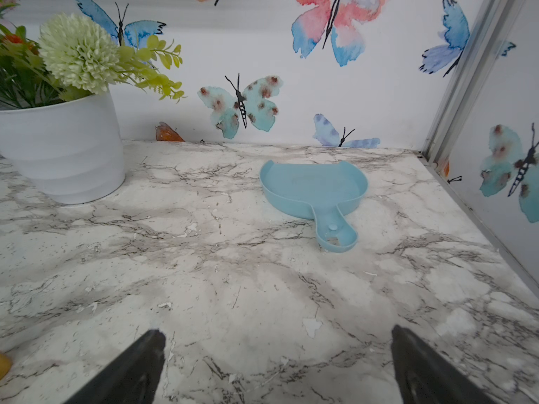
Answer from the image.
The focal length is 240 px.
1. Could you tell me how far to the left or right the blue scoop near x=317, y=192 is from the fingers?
2 in to the right, more or less.
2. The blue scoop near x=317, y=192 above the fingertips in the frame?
Yes.
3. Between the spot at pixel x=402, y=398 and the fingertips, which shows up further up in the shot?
In the shot, the fingertips appear further up.
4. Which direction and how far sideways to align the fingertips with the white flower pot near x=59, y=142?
Roughly 9 in to the left.
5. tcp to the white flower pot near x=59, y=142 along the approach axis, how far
7 in.
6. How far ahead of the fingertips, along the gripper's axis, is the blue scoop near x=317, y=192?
Something like 9 in.
